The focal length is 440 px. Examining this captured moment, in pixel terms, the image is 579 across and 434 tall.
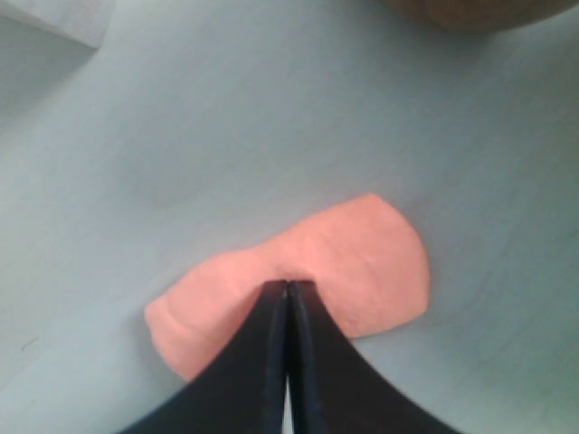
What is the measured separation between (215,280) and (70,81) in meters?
0.062

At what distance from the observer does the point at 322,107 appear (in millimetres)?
110

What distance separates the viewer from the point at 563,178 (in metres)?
0.109

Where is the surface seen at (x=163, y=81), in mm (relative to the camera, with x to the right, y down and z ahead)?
(-31, -29, 112)

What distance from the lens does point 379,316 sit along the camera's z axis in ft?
0.359

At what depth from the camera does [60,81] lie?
0.372ft

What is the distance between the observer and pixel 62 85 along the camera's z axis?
0.114 metres

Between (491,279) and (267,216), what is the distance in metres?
0.058

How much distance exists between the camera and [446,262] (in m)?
0.112

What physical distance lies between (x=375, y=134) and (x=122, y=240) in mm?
71

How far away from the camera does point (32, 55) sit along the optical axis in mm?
113

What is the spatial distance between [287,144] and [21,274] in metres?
0.079

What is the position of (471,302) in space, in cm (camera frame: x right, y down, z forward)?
(4.6, 2.7, 11.3)

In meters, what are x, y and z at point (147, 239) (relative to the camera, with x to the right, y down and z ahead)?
(-0.037, 0.011, 0.116)

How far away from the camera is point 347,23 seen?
10.8cm

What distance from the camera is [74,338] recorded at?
121mm
